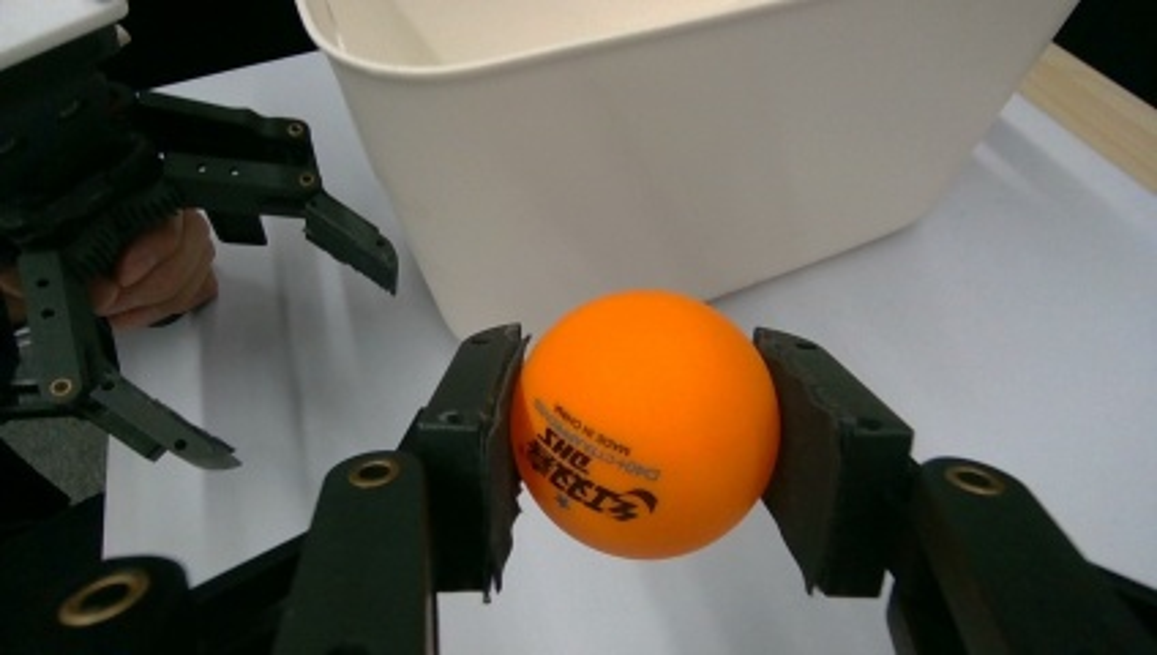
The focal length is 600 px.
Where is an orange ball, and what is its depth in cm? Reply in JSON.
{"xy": [645, 410], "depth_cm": 6.3}
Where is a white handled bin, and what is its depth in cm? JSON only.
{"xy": [672, 143], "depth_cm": 17.1}
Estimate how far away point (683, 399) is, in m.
0.064
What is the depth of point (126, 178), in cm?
19.1
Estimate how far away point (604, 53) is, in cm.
13.7
